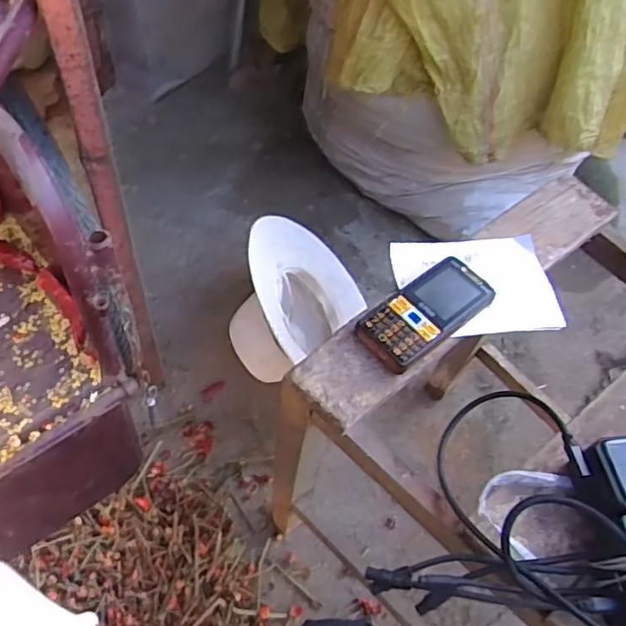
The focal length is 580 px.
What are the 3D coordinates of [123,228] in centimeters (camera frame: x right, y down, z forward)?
(-20.9, -9.3, 63.7)

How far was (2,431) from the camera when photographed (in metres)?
0.469

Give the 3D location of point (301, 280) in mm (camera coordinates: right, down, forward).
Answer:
(-21, -53, 971)

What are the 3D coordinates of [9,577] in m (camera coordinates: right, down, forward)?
(-0.156, 0.136, 0.285)

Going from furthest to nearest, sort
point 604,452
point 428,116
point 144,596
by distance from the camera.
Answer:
point 428,116 → point 144,596 → point 604,452

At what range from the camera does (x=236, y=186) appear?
121.8 cm

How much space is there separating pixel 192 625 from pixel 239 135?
0.973 m

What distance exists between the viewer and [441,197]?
1.108 metres

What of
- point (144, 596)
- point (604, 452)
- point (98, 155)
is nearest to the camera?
point (604, 452)

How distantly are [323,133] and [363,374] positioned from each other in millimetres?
804

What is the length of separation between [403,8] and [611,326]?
0.644 m

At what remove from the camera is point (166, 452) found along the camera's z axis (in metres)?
0.878

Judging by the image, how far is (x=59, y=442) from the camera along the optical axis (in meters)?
0.491

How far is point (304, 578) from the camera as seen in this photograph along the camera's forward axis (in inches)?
31.58

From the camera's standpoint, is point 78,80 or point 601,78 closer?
point 78,80

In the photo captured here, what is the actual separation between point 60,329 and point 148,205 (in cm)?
69.6

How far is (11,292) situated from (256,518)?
1.541 feet

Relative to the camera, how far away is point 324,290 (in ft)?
3.264

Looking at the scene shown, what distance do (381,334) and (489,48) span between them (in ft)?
1.698

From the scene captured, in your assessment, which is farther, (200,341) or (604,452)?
(200,341)

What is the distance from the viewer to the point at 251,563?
789 mm

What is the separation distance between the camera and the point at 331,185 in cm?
123.9
